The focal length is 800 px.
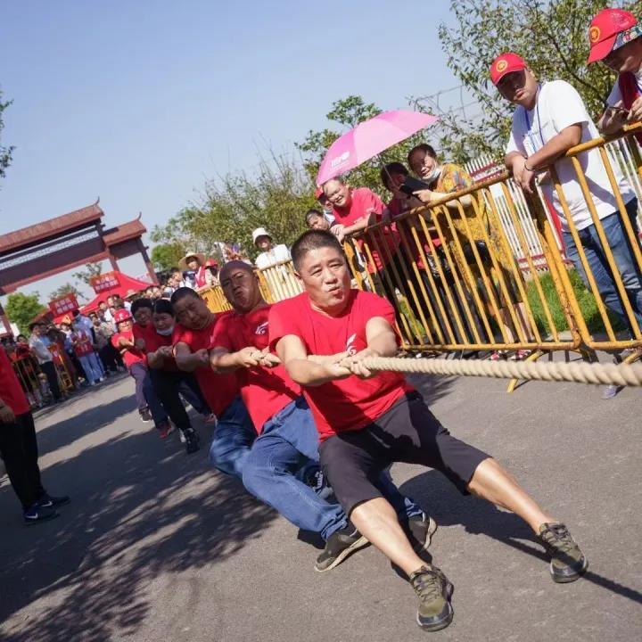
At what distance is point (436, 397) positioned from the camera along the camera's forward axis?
7254mm

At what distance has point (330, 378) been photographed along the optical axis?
3.45 metres

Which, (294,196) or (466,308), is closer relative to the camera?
(466,308)

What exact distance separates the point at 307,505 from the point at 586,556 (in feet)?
5.24

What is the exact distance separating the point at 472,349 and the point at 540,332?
969 mm

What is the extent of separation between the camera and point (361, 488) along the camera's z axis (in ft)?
12.4

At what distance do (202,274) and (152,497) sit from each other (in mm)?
9367

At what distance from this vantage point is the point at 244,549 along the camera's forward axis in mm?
5109

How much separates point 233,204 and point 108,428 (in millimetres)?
11159

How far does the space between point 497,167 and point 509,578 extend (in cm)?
920

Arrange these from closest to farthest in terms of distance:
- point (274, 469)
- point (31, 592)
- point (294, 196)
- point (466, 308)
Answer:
point (274, 469), point (31, 592), point (466, 308), point (294, 196)

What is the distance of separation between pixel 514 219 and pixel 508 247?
36cm

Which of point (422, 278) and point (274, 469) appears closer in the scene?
point (274, 469)

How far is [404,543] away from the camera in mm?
3572

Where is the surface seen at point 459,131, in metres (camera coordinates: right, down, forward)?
(1.85, -2.53, 10.75)

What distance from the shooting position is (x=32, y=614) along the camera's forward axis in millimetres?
5215

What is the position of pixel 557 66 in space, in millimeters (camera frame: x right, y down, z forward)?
(2730, -2935, 9273)

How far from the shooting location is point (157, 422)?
10070 mm

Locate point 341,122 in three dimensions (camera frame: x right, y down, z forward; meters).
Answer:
(0.45, -4.26, 17.28)

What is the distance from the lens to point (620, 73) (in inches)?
183

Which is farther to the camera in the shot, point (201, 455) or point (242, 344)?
point (201, 455)

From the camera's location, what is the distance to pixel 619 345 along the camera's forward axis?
5.36 m

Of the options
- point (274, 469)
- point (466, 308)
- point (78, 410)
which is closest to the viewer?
point (274, 469)
